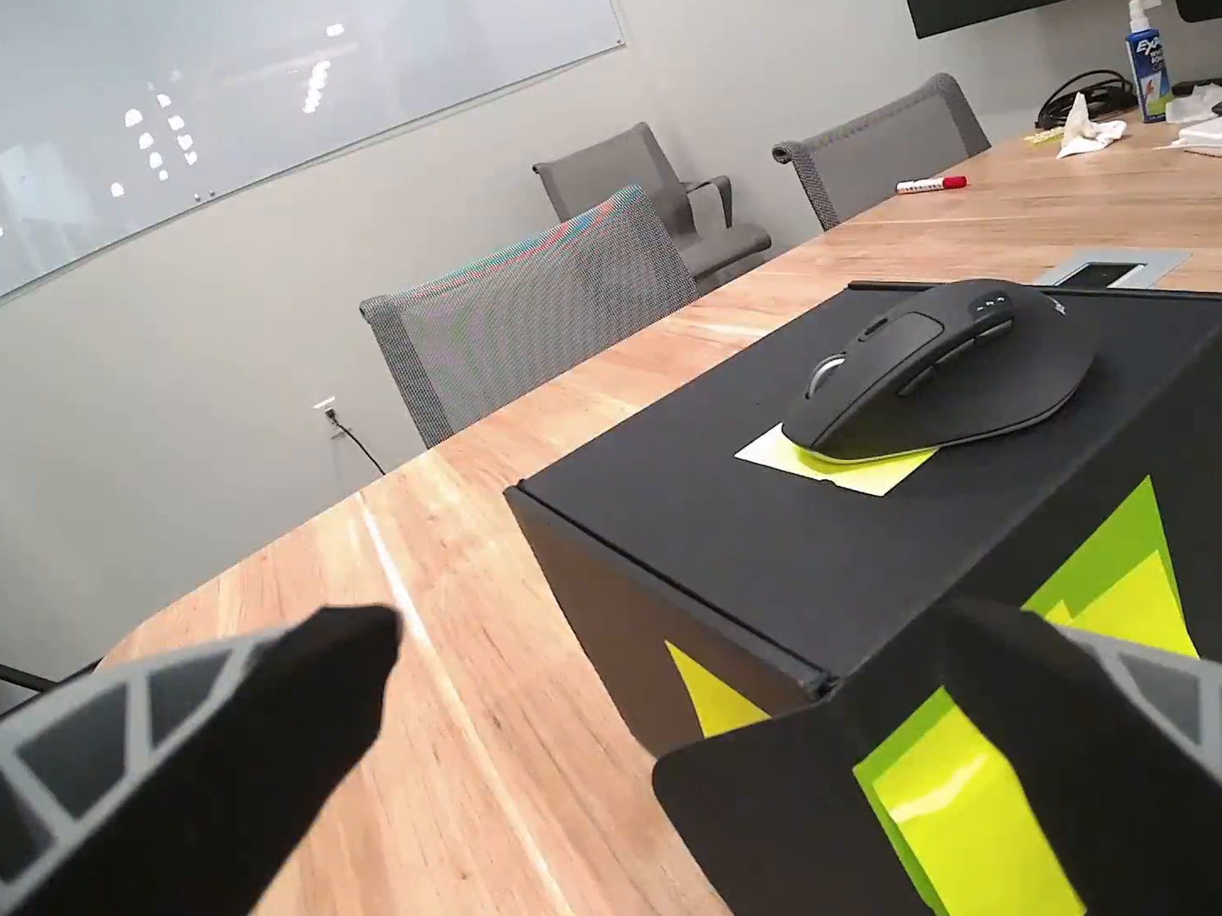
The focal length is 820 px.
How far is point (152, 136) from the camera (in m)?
2.203
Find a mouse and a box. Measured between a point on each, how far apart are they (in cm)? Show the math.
Mouse: at (947, 376), depth: about 26.8 cm
Box: at (947, 503), depth: about 23.4 cm
Difference across the image: about 3.9 cm
Depth difference = 26.8 - 23.4 = 3.4 cm
Total distance = sqrt(difference across the image^2 + depth difference^2) = sqrt(3.9^2 + 3.4^2) = 5.2 cm
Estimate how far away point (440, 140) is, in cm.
257.4
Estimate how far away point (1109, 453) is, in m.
0.231
